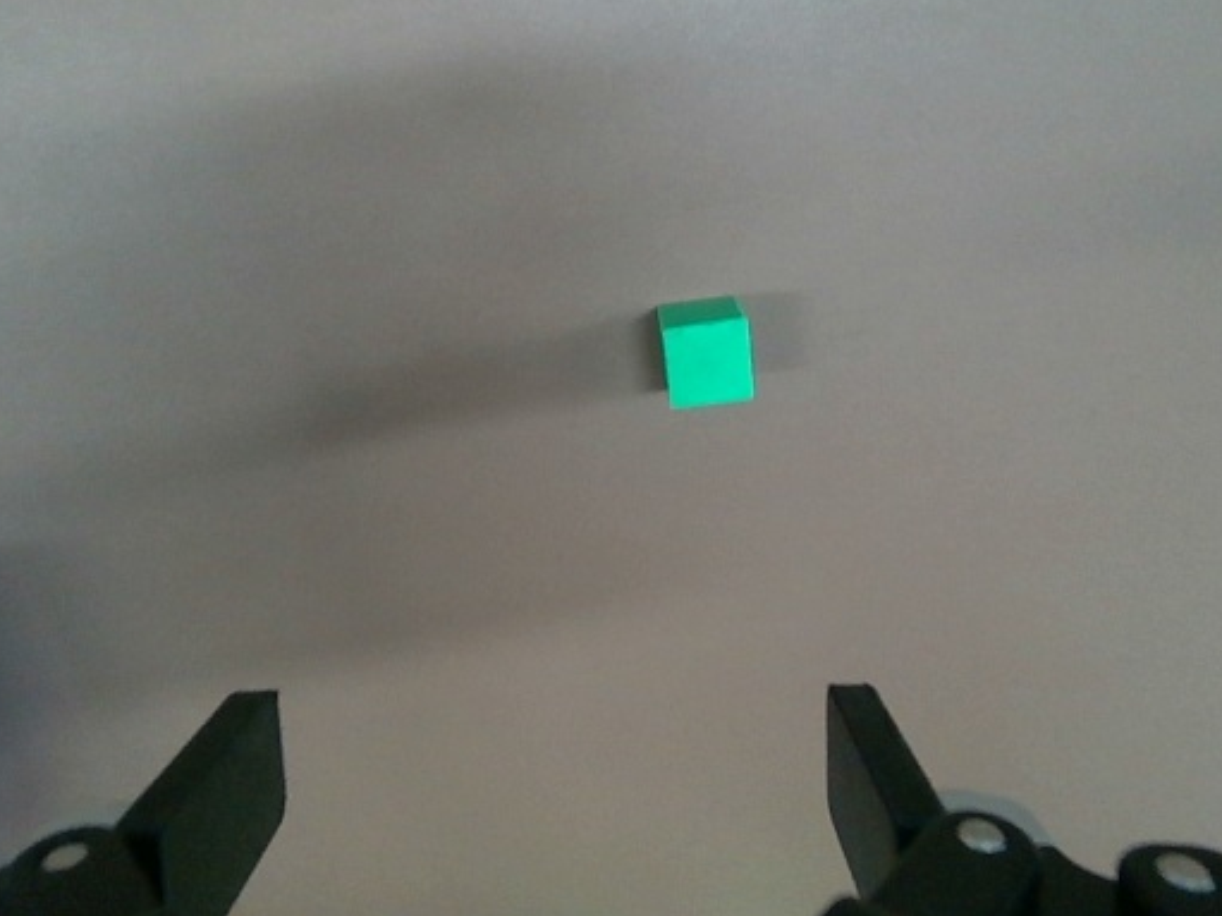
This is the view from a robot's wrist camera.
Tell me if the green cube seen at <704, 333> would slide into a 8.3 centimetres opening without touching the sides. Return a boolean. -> True
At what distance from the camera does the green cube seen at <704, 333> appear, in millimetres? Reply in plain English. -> In camera coordinates, the green cube seen at <704, 333> has a depth of 382 millimetres.
